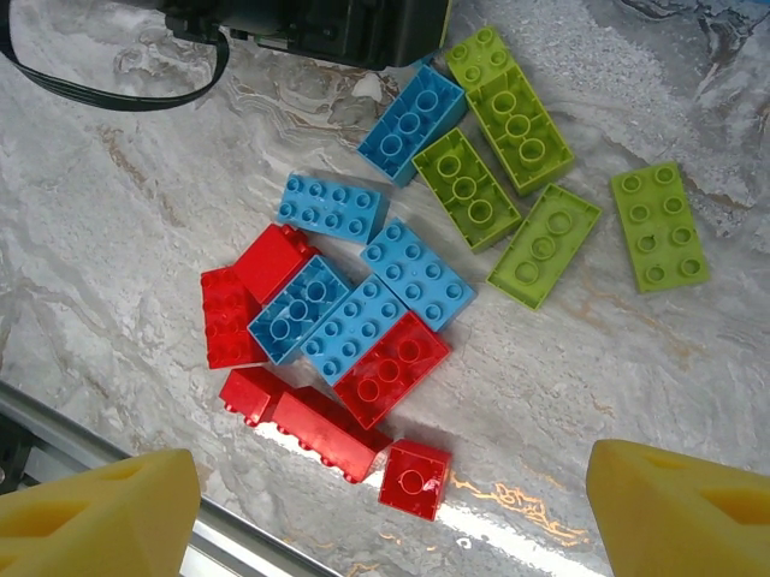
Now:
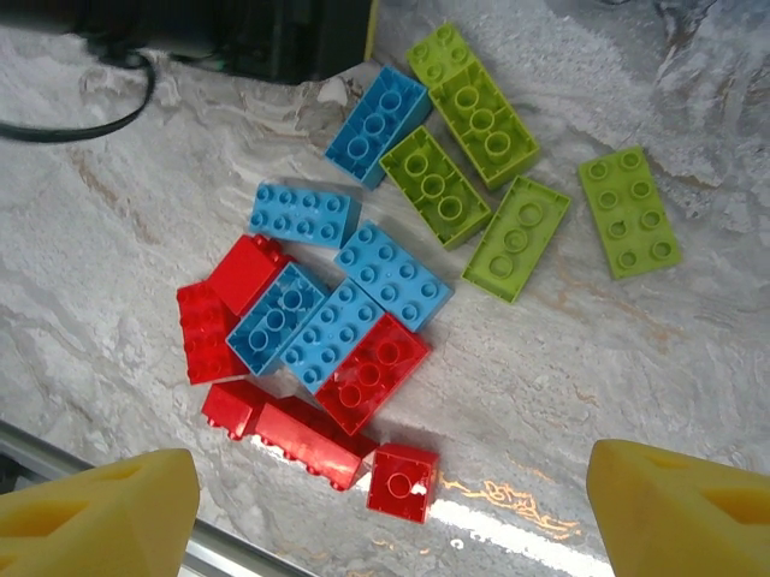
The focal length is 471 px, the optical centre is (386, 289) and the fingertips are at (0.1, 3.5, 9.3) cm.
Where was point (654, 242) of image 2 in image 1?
[682, 258]
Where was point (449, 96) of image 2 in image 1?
[485, 100]
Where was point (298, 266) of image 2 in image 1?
[324, 258]
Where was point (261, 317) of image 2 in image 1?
[284, 307]
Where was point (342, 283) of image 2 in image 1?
[367, 278]
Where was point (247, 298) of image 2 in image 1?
[271, 287]
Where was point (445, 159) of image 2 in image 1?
[478, 162]
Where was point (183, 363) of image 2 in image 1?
[202, 347]
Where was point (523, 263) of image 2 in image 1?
[550, 271]
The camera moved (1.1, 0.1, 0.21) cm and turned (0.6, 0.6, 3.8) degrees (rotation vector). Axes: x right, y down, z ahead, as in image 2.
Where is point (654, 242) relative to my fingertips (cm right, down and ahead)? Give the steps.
In image 1: (682, 258)
Lens distortion: small, but the shift is too small to rely on once the turn is undone
Depth by eye ≈ 23.1 cm
Right of the camera = (x - centre x) * depth / focal length = (654 - 386) * 23.1 / 471 = 13.1 cm
Down from the camera = (y - centre y) * depth / focal length = (242 - 289) * 23.1 / 471 = -2.3 cm
From the fingertips = (right, down, depth) - fingertips = (13.1, -2.3, 23.1) - (0.1, 3.5, 9.3) = (13.0, -5.8, 13.8) cm
Between the fingers? no
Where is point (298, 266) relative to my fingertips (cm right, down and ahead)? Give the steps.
In image 1: (324, 258)
Lens distortion: small
Without the rotation = (324, 258) rotated by (-0.6, -0.6, -3.8) degrees = (317, 267)
Parallax in x = 317 - 298 = 19 px
Pixels from centre = 317 - 386 = -69 px
Depth = (focal length * move right - pixels from centre * move ahead) / parallax = (471 * 1.1 - (-69) * 0.21) / 19 = (518.1 - (-14.49)) / 19 = 532.59 / 19 = 28.0 cm
Right of the camera = (x - centre x) * depth / focal length = (298 - 386) * 28.0 / 471 = -5.2 cm
Down from the camera = (y - centre y) * depth / focal length = (266 - 289) * 28.0 / 471 = -1.4 cm
From the fingertips = (right, down, depth) - fingertips = (-5.2, -1.4, 28.0) - (0.1, 3.5, 9.3) = (-5.3, -4.9, 18.7) cm
Between the fingers? no
